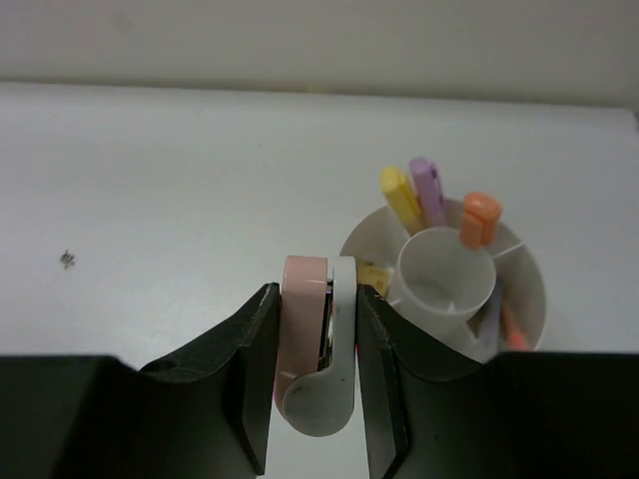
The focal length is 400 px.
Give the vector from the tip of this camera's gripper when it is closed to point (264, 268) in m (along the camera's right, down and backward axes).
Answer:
(-0.052, 0.010, -0.243)

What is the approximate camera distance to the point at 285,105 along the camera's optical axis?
49.9 cm

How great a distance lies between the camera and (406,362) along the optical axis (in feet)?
0.241

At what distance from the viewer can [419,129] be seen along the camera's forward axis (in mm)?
467

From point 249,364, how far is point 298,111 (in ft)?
1.457

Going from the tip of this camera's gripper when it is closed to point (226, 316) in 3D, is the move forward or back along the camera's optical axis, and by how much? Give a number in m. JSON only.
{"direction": "forward", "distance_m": 0.221}

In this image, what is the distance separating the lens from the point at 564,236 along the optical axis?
390 mm

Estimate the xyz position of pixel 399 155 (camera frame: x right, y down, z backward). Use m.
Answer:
(0.096, -0.095, -0.450)

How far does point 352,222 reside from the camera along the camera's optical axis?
412 mm

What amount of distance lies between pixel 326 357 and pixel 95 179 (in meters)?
0.431

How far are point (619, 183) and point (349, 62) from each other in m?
0.329

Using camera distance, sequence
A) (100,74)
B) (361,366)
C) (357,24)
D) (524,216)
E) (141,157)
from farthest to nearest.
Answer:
(100,74), (141,157), (357,24), (524,216), (361,366)

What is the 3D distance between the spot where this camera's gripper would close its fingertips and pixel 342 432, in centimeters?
21.8

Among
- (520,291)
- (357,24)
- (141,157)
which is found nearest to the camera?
(520,291)

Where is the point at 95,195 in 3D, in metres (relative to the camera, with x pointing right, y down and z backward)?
(-0.254, -0.049, -0.448)

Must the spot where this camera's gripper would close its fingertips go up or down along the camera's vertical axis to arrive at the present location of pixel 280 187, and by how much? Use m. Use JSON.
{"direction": "up", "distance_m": 0.077}

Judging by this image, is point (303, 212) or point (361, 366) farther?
point (303, 212)

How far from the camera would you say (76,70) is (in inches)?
20.96

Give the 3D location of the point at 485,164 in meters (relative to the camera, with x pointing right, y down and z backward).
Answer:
(0.190, -0.082, -0.438)

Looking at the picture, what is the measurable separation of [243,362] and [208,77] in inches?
20.16

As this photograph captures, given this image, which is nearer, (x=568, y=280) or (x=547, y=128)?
(x=568, y=280)

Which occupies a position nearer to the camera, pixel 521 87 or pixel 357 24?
pixel 357 24

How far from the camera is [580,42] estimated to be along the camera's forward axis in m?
0.421

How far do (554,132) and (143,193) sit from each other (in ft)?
1.576

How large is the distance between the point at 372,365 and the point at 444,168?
1.250 feet

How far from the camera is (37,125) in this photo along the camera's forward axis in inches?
20.06

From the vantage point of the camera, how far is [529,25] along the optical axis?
0.411 metres
